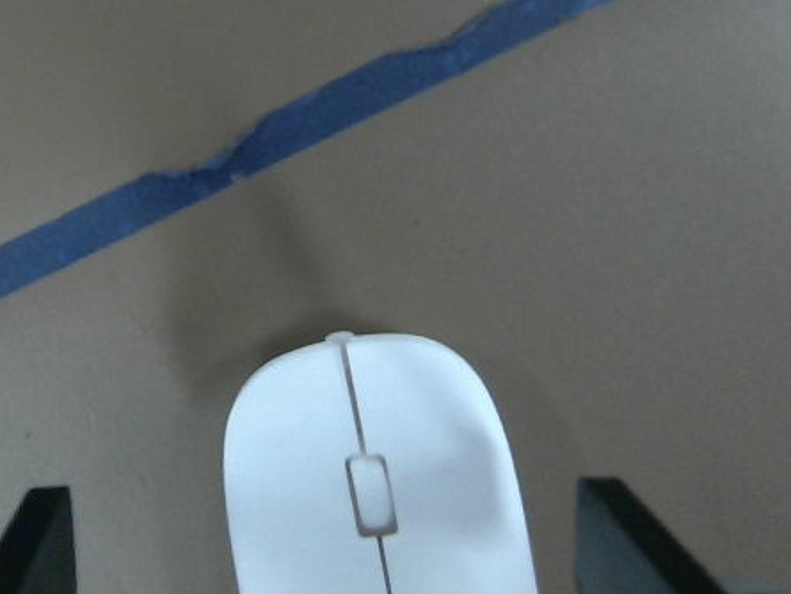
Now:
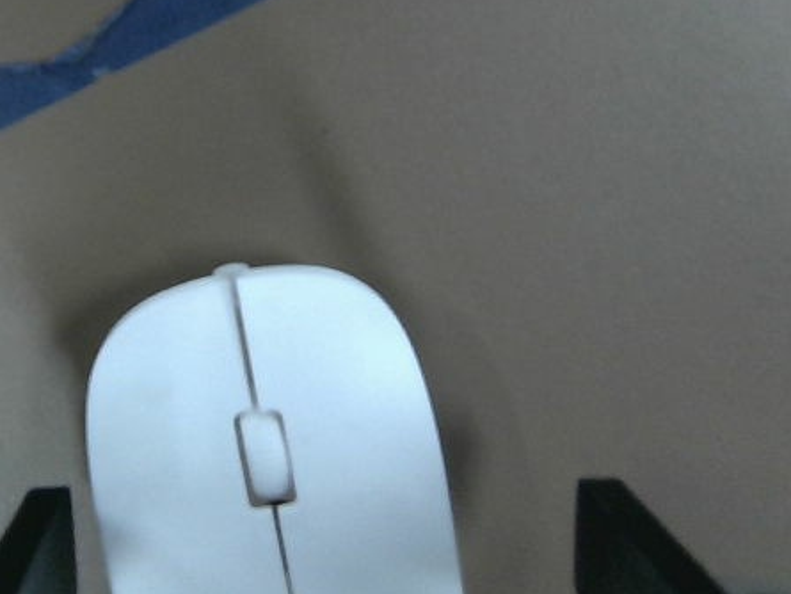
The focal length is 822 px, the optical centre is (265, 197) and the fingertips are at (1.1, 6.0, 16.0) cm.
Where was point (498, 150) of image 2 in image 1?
[563, 237]
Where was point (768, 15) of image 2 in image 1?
out of view
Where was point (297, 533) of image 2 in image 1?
[398, 559]
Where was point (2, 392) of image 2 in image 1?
[149, 435]
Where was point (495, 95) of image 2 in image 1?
[559, 192]
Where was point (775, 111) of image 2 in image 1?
out of view
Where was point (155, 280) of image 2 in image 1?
[277, 342]
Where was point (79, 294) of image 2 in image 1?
[214, 353]
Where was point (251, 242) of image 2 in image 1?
[354, 310]
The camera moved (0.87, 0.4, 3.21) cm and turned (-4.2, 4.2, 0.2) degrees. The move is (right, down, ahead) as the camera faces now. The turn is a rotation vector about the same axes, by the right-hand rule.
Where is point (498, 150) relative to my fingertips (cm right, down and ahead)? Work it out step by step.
Same point in image 1: (563, 237)
Lens distortion: small
Without the rotation = (563, 237) rotated by (4.2, -4.2, -0.2) degrees = (496, 176)
Parallax in y = 176 - 150 = 26 px
Pixels from centre = 176 - 197 = -21 px
Depth = (focal length * move down - pixels from centre * move ahead) / parallax = (822 * 0.4 - (-21) * 3.21) / 26 = (328.8 - (-67.41)) / 26 = 396.21 / 26 = 15.2 cm
Right of the camera = (x - centre x) * depth / focal length = (498 - 265) * 15.2 / 822 = 4.3 cm
Down from the camera = (y - centre y) * depth / focal length = (150 - 197) * 15.2 / 822 = -0.9 cm
Offset = (right, down, depth) - fingertips = (4.3, -0.9, 15.2) - (1.1, 6.0, 16.0) = (3.2, -6.9, -0.8) cm
Between the fingers? no
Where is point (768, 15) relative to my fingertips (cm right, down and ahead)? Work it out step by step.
Same point in image 1: out of view, so can't triangulate
Estimated depth: about 14.1 cm
Right of the camera = (x - centre x) * depth / focal length = (768 - 265) * 14.1 / 822 = 8.6 cm
Down from the camera = (y - centre y) * depth / focal length = (15 - 197) * 14.1 / 822 = -3.1 cm
Offset = (right, down, depth) - fingertips = (8.6, -3.1, 14.1) - (1.1, 6.0, 16.0) = (7.5, -9.1, -1.9) cm
Between the fingers? no
